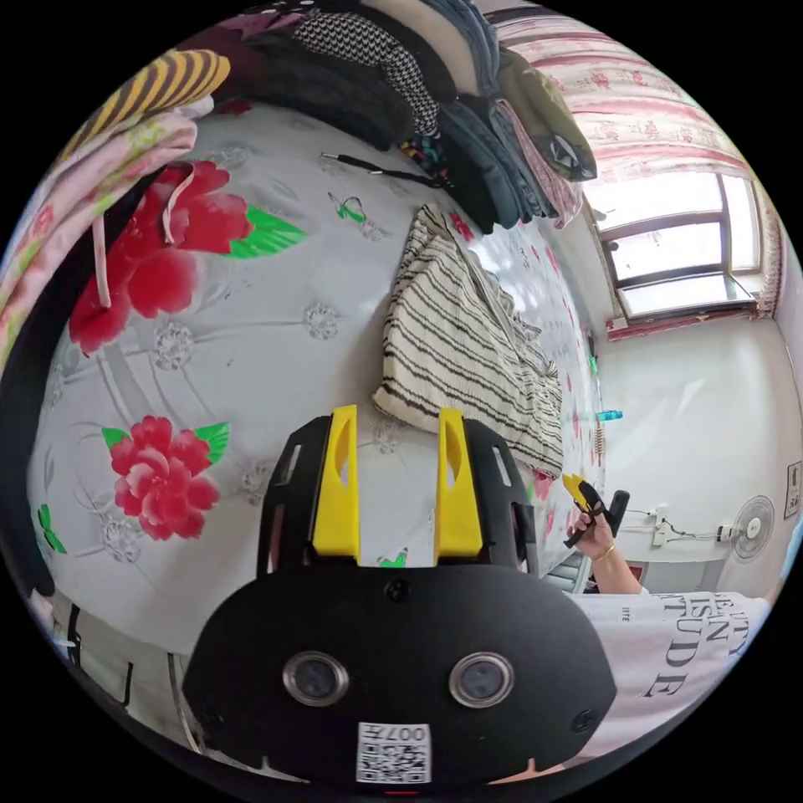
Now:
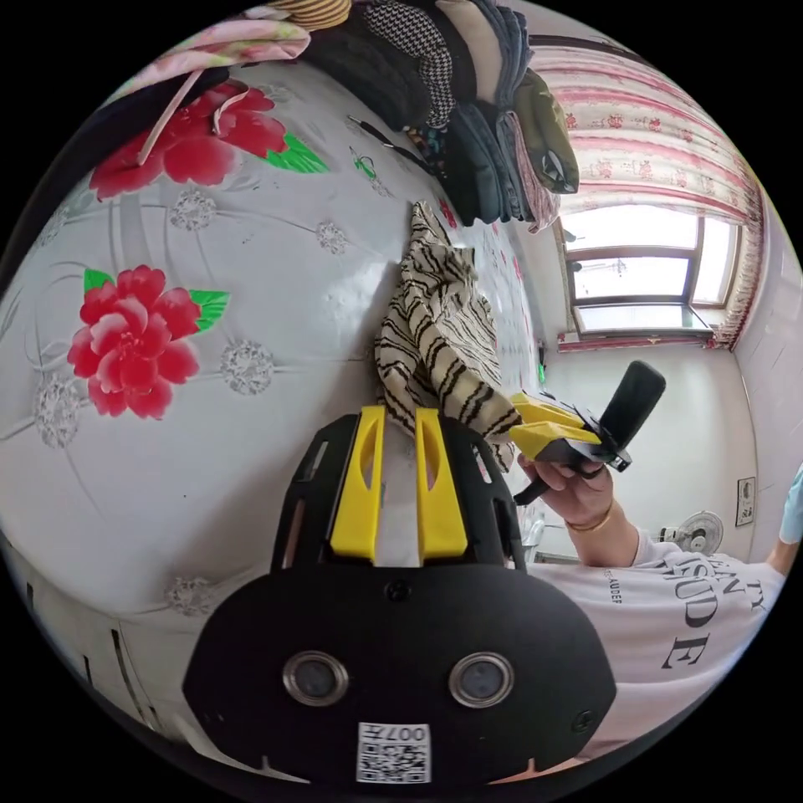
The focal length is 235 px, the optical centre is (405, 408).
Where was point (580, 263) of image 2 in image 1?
[615, 242]
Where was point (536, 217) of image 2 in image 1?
[559, 211]
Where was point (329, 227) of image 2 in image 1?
[316, 309]
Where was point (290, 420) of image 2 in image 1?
hidden
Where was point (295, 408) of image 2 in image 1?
hidden
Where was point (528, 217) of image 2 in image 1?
[550, 212]
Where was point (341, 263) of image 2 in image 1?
[336, 347]
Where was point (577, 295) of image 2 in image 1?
[619, 276]
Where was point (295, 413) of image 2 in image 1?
hidden
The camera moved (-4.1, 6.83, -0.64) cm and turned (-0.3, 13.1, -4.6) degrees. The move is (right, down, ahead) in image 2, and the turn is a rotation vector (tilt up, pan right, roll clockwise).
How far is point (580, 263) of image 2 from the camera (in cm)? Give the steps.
Match in image 1: (615, 242)
Lens distortion: too large to triangulate
Depth by eye ≈ 164.2 cm
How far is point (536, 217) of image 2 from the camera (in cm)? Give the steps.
Match in image 1: (559, 211)
Lens distortion: too large to triangulate
Depth by eye ≈ 43.7 cm
